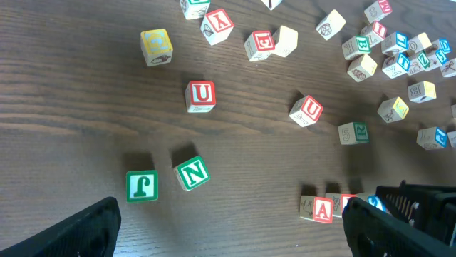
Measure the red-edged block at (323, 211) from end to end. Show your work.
Physical size ≈ 3.0 cm
Endpoints: (323, 198), (323, 222)
Apparent size = 222 − 198 = 24 px
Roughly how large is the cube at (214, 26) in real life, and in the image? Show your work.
Physical size ≈ 4.2 cm
Endpoints: (203, 34), (229, 17)
Apparent size = √((229 − 203)² + (34 − 17)²) = 31 px
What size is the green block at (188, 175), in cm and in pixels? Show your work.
Physical size ≈ 3.2 cm
Endpoints: (179, 180), (206, 167)
Apparent size = √((206 − 179)² + (180 − 167)²) = 30 px
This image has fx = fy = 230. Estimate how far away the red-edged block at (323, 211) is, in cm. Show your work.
Depth = focal length × physical size / apparent size = 230 × 3.0 / 24 = 28.8 cm
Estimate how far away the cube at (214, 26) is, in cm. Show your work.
Depth = focal length × physical size / apparent size = 230 × 4.2 / 31 = 31.2 cm
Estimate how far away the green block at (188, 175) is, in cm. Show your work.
Depth = focal length × physical size / apparent size = 230 × 3.2 / 30 = 24.5 cm
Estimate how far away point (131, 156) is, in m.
0.264
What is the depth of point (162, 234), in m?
0.257
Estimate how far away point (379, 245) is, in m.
0.070
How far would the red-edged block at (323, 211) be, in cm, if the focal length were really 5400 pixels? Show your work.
Depth = focal length × physical size / apparent size = 5400 × 3.0 / 24 = 675.0 cm
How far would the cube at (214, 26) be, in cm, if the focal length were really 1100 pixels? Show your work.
Depth = focal length × physical size / apparent size = 1100 × 4.2 / 31 = 149.0 cm
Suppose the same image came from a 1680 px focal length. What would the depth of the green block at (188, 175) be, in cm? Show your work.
Depth = focal length × physical size / apparent size = 1680 × 3.2 / 30 = 179.2 cm
